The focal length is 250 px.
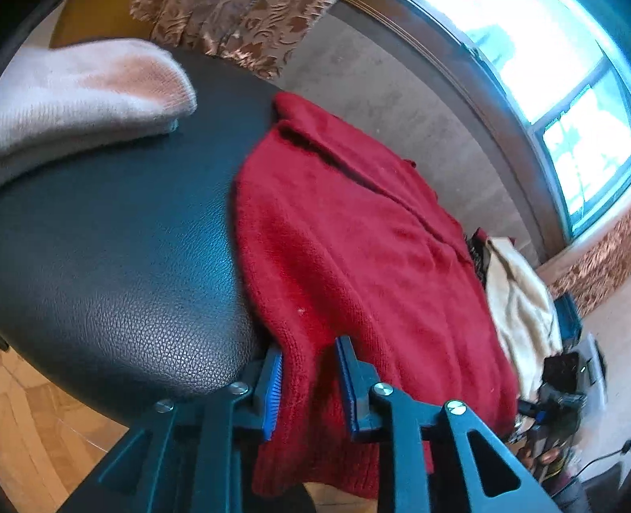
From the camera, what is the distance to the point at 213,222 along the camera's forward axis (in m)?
0.15

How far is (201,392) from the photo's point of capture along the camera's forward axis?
0.09 metres

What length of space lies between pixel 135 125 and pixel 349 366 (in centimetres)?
21.2

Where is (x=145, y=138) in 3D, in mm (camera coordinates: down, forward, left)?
(-107, 156, 147)

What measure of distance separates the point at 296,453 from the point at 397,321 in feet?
0.42

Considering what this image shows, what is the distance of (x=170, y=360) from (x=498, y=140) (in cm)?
94.1

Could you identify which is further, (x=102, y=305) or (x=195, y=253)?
(x=195, y=253)

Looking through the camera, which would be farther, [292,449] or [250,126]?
[250,126]

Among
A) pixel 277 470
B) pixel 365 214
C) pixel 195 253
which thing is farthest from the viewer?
pixel 365 214

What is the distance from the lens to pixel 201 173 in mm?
172

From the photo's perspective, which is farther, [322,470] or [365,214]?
[365,214]

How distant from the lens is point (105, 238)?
0.340ft

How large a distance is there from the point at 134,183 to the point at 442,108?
2.563 ft

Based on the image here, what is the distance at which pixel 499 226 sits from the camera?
79.5 centimetres

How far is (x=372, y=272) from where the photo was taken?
20.2 cm

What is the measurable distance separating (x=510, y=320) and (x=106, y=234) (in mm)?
684

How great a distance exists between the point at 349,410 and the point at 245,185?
0.16m

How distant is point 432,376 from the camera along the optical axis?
0.550 feet

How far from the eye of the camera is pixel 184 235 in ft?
0.45

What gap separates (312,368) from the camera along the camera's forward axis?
0.11 metres

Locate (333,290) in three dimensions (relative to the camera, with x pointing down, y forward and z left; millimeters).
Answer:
(19, 137, -10)

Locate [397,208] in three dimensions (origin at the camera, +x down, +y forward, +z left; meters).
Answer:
(-0.062, 0.296, -0.104)

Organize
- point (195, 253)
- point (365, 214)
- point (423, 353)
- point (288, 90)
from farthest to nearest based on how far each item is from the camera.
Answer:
point (288, 90), point (365, 214), point (423, 353), point (195, 253)
